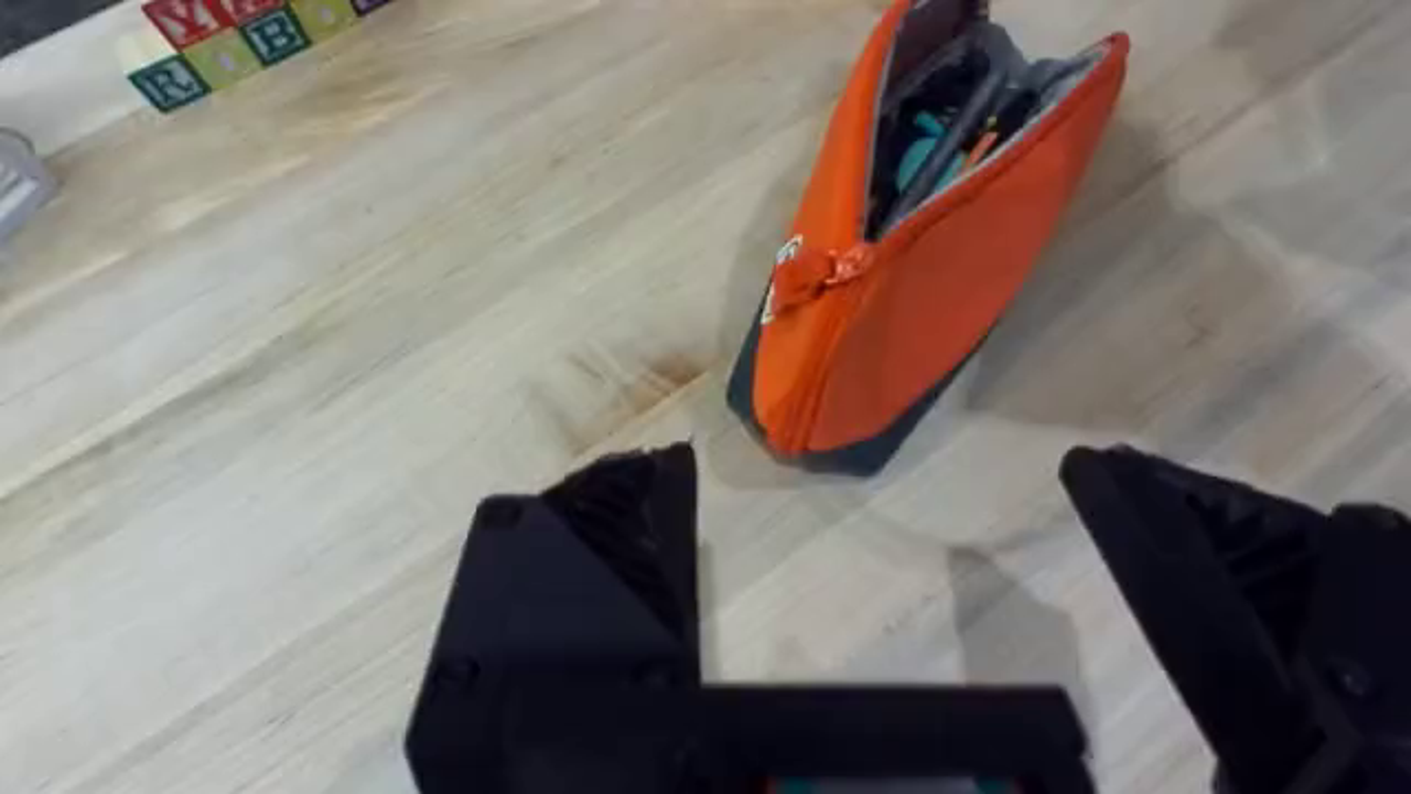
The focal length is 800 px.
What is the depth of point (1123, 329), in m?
0.375
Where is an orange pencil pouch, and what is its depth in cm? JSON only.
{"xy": [898, 276], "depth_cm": 29.8}
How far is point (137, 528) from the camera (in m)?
0.355
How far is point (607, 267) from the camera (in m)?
0.397
